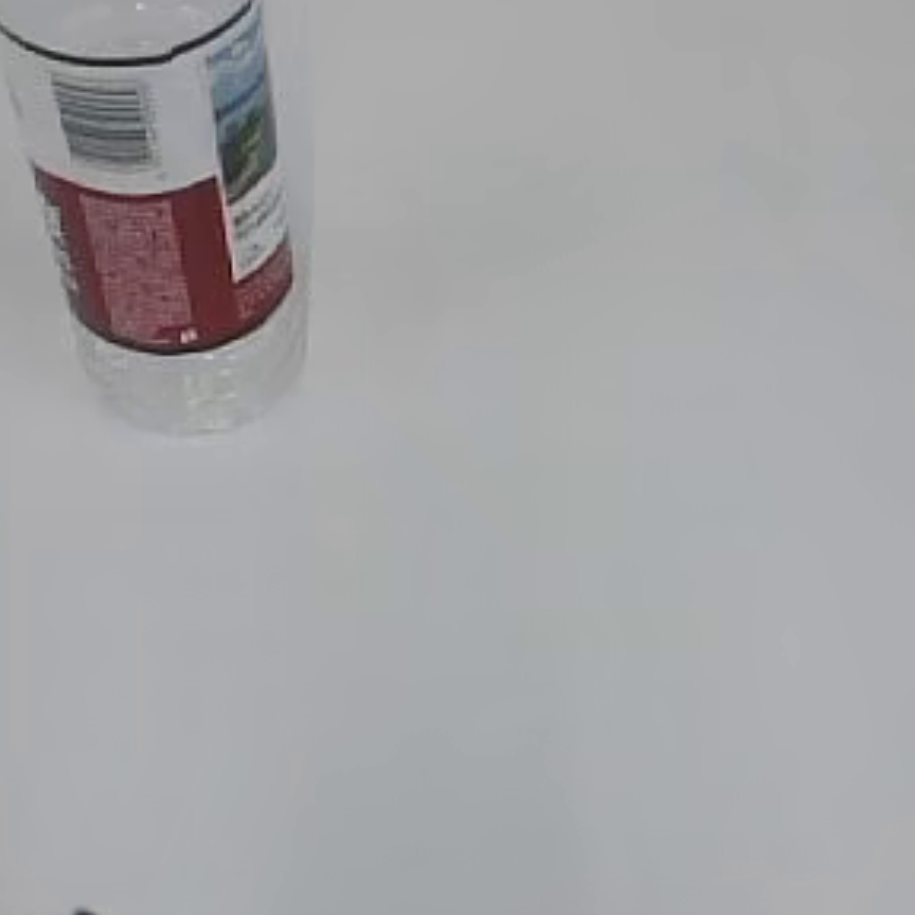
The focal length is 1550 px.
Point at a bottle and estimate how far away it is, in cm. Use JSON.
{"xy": [154, 192], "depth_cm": 37.2}
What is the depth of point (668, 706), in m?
0.396
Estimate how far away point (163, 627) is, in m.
0.403
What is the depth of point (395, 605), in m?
0.410
